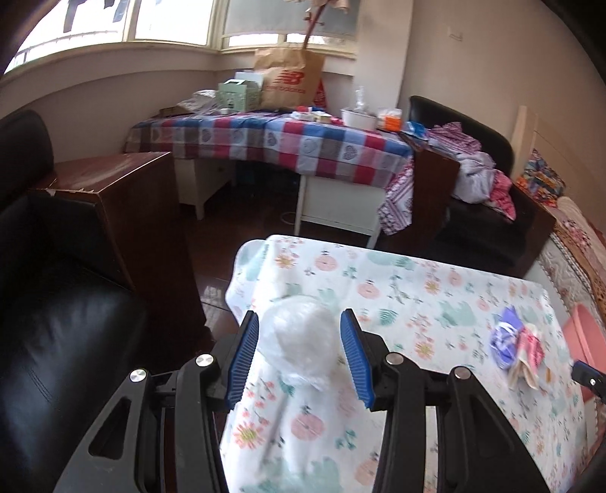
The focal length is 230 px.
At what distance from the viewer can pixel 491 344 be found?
0.18m

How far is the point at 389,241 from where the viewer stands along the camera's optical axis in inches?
38.22

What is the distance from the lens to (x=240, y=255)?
36.1cm

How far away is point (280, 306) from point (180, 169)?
1084 millimetres

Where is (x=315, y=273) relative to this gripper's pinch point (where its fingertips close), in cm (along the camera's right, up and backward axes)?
(1.5, 1.7, -11.8)

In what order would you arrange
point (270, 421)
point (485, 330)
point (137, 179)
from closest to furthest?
point (270, 421)
point (485, 330)
point (137, 179)

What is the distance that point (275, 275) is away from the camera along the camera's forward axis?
0.23m

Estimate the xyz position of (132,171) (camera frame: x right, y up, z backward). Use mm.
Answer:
(-265, 135, -276)

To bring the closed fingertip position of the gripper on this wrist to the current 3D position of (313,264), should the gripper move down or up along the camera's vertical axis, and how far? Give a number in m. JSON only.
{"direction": "up", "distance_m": 0.028}

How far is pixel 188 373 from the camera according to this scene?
2.57 inches

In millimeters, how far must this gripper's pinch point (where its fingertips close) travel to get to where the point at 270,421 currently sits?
82

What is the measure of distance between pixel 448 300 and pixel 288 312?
8.43 inches

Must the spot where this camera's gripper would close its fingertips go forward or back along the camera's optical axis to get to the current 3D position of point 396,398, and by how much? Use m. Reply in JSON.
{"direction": "back", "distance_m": 0.074}

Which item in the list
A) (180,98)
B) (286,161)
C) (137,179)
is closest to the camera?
(137,179)

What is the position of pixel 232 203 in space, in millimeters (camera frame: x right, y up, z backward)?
(-402, 317, -1301)

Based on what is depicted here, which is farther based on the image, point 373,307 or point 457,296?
point 457,296

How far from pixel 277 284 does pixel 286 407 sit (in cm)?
11.9

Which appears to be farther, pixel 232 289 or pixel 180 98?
pixel 180 98

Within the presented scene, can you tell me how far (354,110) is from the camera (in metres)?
0.88

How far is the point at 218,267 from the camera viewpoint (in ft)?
3.00

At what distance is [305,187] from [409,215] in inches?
17.49

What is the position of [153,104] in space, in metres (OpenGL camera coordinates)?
(-0.808, 0.834, -0.876)

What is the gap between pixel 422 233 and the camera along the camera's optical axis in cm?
87.2

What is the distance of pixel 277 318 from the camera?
14.2 centimetres

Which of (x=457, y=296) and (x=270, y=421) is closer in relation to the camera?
(x=270, y=421)

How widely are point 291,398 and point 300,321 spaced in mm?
67

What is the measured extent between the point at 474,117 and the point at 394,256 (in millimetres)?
1576
